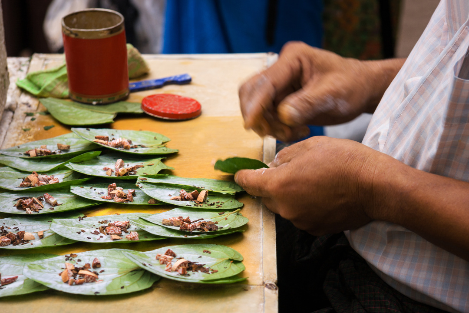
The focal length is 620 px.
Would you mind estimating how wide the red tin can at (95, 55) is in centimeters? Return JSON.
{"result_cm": 7.9}
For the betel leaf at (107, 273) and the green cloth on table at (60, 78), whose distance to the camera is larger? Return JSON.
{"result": "green cloth on table"}
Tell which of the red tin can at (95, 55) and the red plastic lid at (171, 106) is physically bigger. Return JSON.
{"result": "red tin can"}
